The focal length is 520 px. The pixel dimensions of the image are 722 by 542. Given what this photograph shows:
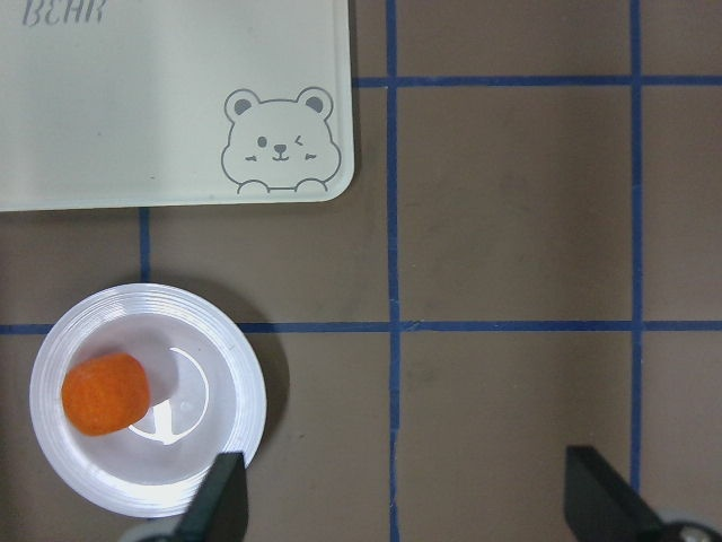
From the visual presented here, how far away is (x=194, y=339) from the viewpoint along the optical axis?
0.50m

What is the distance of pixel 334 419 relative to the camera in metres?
0.52

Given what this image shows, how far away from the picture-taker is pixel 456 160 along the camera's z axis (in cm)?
51.2

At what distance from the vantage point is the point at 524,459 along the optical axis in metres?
0.52

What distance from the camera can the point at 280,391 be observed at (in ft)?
1.72

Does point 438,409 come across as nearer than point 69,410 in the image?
No

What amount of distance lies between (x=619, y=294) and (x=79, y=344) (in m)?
0.52

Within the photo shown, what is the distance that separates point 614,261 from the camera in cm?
51.4

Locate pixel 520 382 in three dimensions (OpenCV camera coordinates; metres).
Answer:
(0.156, 0.110, 0.520)

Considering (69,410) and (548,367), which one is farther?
(548,367)

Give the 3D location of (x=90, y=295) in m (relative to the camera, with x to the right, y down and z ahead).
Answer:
(-0.271, 0.024, 0.521)

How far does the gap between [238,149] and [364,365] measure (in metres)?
0.24

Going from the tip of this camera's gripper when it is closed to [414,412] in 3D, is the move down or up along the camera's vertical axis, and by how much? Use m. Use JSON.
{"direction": "down", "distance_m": 0.083}

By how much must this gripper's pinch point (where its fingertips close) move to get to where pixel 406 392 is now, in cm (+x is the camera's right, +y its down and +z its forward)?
(3.1, 6.3, 36.2)

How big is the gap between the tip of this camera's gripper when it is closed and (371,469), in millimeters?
391

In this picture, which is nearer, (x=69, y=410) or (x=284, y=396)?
(x=69, y=410)

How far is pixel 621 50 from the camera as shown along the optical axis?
506 millimetres

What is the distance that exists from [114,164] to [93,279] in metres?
0.12

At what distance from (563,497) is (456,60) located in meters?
0.45

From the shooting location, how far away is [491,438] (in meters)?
0.52

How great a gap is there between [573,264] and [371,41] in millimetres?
293

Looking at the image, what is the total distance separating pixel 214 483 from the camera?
0.13 metres

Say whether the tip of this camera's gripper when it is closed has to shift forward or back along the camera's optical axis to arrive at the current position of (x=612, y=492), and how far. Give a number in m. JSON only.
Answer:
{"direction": "back", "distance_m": 0.041}

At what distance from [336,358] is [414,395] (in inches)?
3.38

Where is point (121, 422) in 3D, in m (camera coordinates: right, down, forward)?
(-0.215, 0.135, 0.465)
